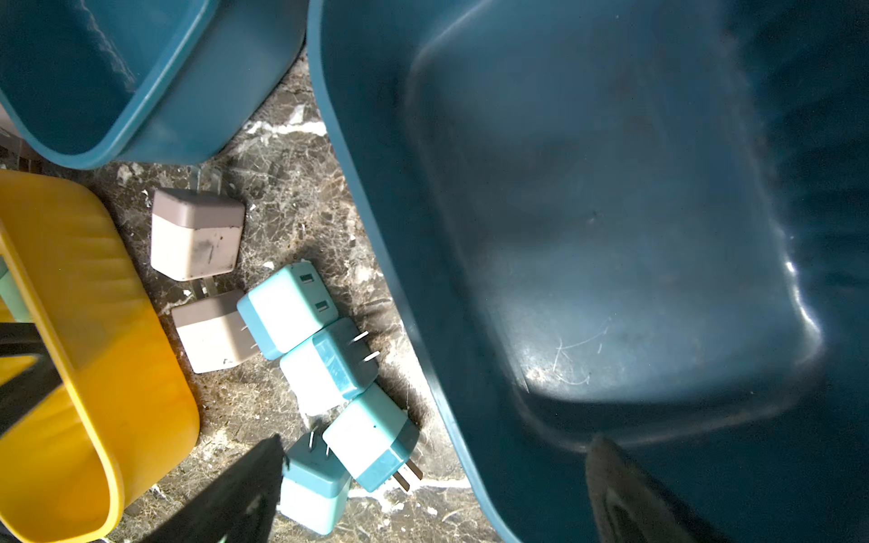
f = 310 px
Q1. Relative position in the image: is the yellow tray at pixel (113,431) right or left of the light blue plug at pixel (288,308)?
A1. left

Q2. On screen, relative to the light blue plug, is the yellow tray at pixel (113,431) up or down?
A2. down

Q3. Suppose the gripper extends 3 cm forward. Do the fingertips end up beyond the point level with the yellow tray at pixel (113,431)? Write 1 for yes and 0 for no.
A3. 0

